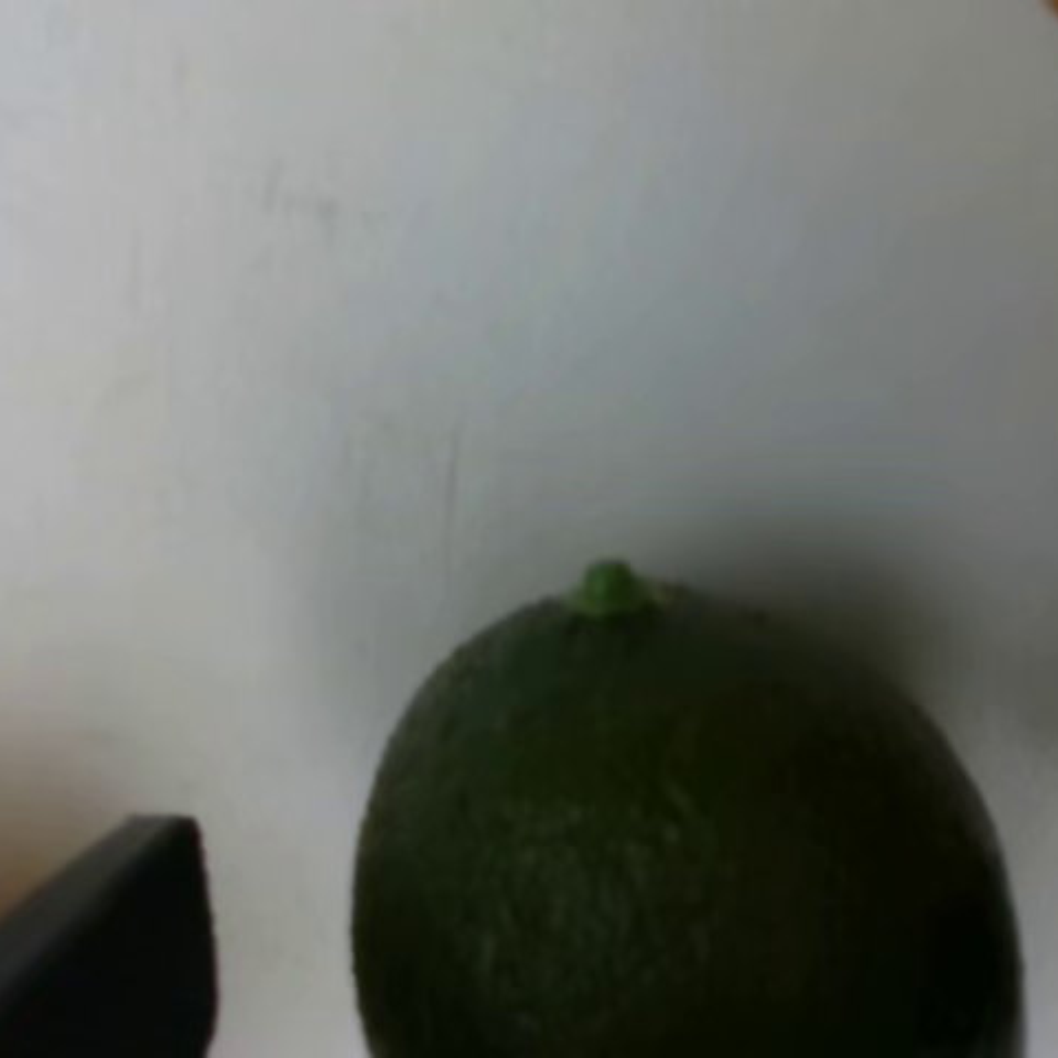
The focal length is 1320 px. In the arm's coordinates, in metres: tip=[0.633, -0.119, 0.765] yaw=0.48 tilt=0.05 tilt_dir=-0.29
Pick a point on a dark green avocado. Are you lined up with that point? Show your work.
Dark green avocado: at (686, 847)
Spot straight below the gripper: (658, 706)
Error right in the picture: about -0.001 m
Error up in the picture: about 0.017 m (measured parallel to the ground, though from here the point appears below the landing spot)
Picture right, in the arm's axes = (cos(yaw), sin(yaw)) = (cos(0.48), sin(0.48)) = (0.887, 0.462)
Picture up, in the arm's axes = (-sin(yaw), cos(yaw)) = (-0.462, 0.887)
Move = error right * picture right + error up * picture up = -0.001 * (0.887, 0.462) + 0.017 * (-0.462, 0.887) = (-0.009, 0.015) m
Target = tip + move = (0.633, -0.119) + (-0.009, 0.015) = (0.624, -0.104) m
Length of the move = sqrt((-0.009)^2 + 0.015^2) = 0.017 m
Lined up (within 0.02 m)? 0.017 < 0.02, so yes
